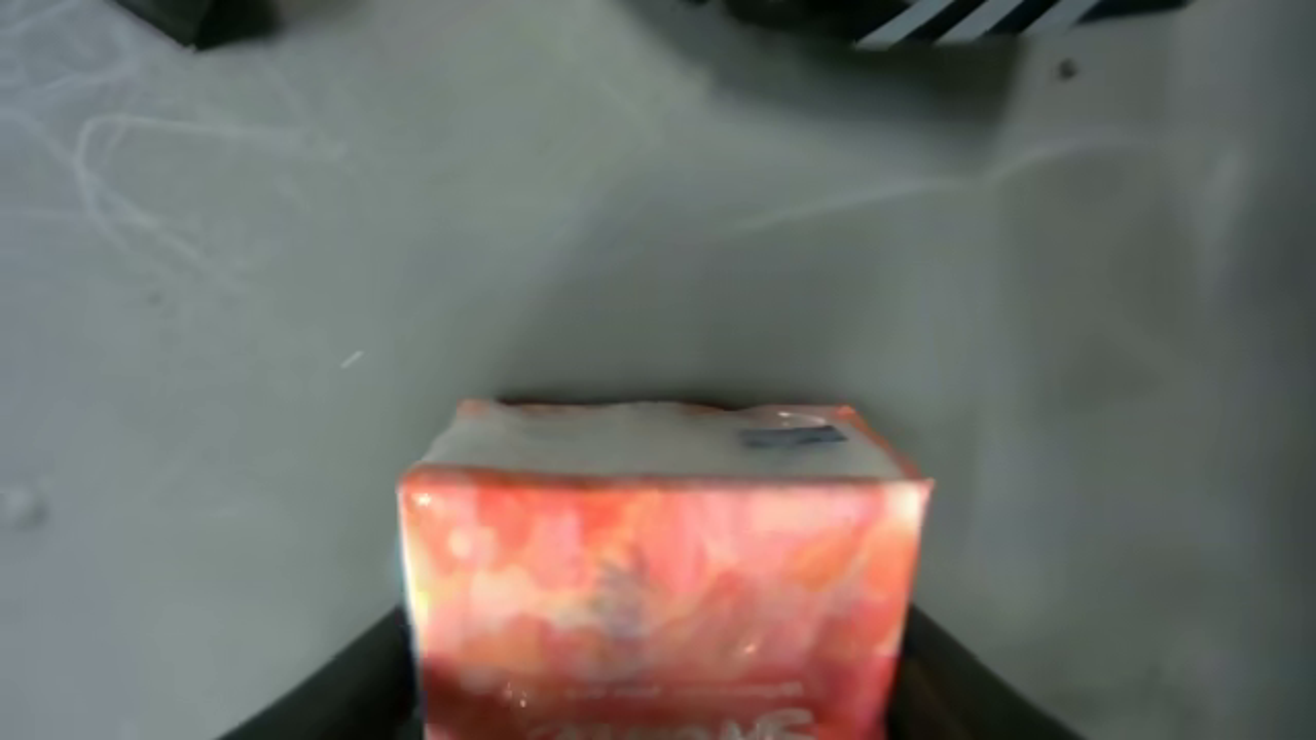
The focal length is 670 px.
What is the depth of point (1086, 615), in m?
0.102
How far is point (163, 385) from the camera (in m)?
0.089
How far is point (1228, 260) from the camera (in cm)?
8.9
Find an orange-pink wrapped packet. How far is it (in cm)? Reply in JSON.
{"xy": [663, 566], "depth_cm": 6.6}
